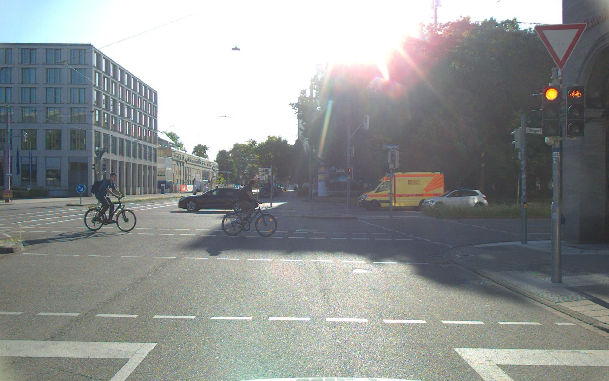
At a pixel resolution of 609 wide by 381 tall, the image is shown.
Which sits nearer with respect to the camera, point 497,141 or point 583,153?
point 583,153

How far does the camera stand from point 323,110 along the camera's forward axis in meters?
50.8

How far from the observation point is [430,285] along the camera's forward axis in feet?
28.4

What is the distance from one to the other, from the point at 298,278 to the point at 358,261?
258 centimetres

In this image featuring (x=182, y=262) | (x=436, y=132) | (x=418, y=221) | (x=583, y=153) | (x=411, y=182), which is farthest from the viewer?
(x=436, y=132)

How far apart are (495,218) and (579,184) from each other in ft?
33.7

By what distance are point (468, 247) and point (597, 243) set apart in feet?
10.6

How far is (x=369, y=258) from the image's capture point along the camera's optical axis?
11.9 metres

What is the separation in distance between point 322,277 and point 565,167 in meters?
9.05

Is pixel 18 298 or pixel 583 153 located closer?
pixel 18 298

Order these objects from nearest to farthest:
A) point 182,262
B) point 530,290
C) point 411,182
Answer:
point 530,290
point 182,262
point 411,182

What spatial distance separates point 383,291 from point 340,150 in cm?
3876

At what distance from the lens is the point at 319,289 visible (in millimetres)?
8044

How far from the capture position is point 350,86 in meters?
45.4

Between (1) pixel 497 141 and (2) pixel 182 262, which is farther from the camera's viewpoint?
(1) pixel 497 141

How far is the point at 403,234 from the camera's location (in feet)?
58.0

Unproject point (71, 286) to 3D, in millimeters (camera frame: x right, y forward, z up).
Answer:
(-3714, 7997, -1468)

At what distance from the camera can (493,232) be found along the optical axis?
59.7 feet

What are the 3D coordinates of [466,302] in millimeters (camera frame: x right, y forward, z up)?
(2234, 7308, -1568)

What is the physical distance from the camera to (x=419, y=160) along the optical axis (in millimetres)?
46695

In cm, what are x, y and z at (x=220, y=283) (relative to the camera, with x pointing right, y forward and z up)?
(-147, 845, -150)

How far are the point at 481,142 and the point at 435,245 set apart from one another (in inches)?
1220

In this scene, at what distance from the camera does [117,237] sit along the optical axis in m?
15.1
